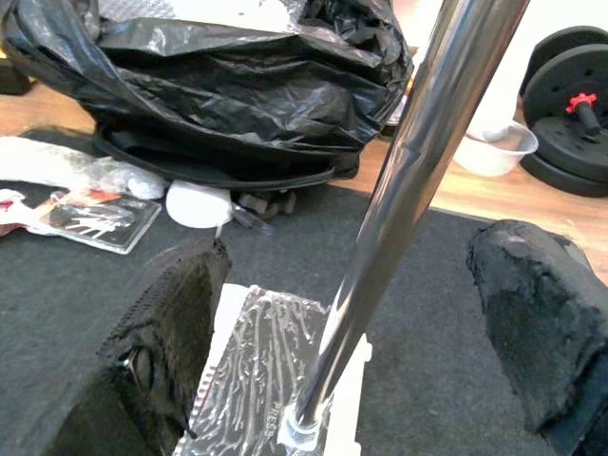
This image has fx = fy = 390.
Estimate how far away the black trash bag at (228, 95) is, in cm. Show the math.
Real span ~ 40.3 cm
Endpoints: (68, 95), (401, 95)
Span in pixels = 401 - 68 = 333 px
Distance from the camera = focal length * real span / span in pixels = 390 * 40.3 / 333 = 47.2 cm
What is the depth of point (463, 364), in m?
0.410
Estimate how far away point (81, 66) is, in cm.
41.1
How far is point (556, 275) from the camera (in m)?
0.070
